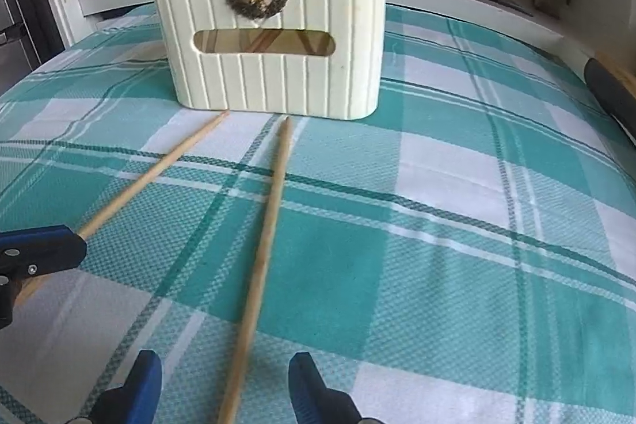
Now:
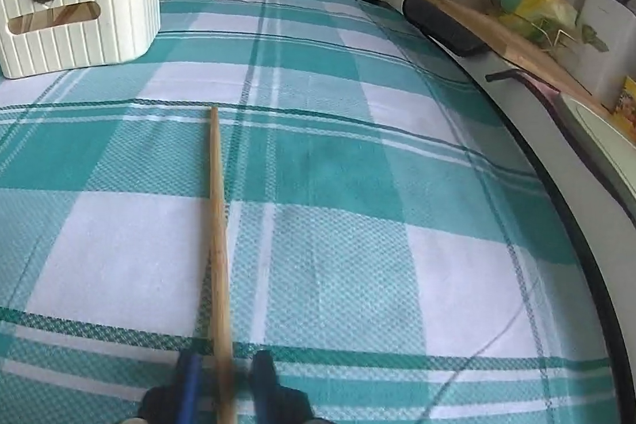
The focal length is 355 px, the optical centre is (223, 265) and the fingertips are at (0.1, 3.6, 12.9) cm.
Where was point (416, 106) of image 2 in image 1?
[635, 237]
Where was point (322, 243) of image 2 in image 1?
out of view
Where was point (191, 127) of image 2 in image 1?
[474, 265]
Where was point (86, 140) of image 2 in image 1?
[346, 258]
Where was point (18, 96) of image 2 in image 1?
[212, 143]
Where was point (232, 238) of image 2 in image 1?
out of view
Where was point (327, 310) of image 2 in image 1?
out of view
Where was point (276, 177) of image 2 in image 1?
[560, 363]
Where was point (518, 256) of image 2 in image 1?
out of view
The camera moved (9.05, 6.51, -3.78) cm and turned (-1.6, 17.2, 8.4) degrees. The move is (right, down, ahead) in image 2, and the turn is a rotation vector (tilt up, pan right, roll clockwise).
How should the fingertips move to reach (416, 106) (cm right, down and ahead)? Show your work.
Same point in image 1: (635, 237)
Lens distortion: significant, but it mostly cancels in the depth
Without the rotation = (635, 237) rotated by (1.6, -17.2, -8.4) degrees = (440, 195)
Shift in y = 195 − 106 = 89 px
Pixels from centre = 195 − 265 = -70 px
Depth = (focal length × move down − pixels from centre × move ahead) / shift = (355 × 6.51 − (-70) × (-3.78)) / 89 = (2311.05 − 264.6) / 89 = 2046.45 / 89 = 23.0 cm
Right of the camera ≈ 15.3 cm
Down from the camera ≈ -12.7 cm
From the fingertips = (right, down, depth) − fingertips = (15.3, -12.7, 23.0) − (0.1, 3.6, 12.9) = (15.2, -16.3, 10.1) cm
Between the fingers? no
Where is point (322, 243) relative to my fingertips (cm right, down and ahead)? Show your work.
Same point in image 1: out of view, so can't triangulate
Estimated depth ≈ 15.3 cm
Right of the camera = (x − centre x) × depth / focal length = (322 − 223) × 15.3 / 355 = 4.3 cm
Down from the camera = (y − centre y) × depth / focal length = (243 − 265) × 15.3 / 355 = -0.9 cm
From the fingertips = (right, down, depth) − fingertips = (4.3, -0.9, 15.3) − (0.1, 3.6, 12.9) = (4.2, -4.5, 2.4) cm
Between the fingers? no
